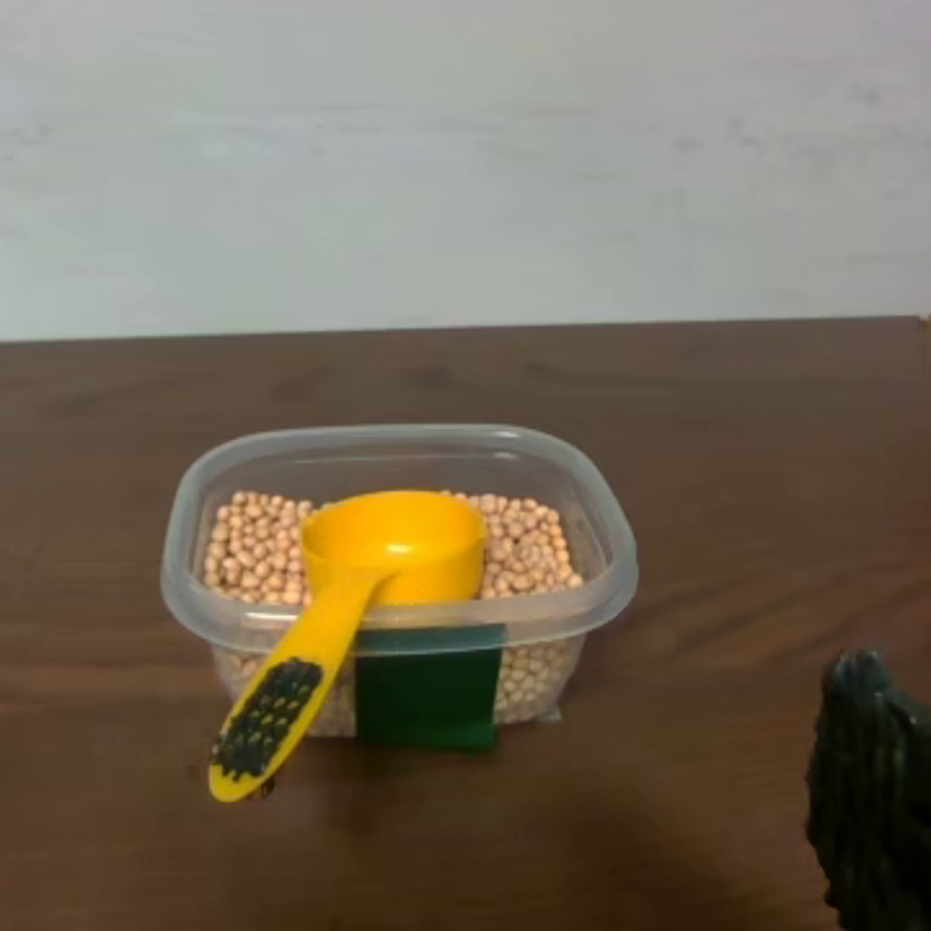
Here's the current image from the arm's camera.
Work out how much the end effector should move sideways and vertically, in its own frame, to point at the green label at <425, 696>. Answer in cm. right 1.5 cm, down 11.6 cm
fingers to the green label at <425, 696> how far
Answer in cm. 19.0 cm
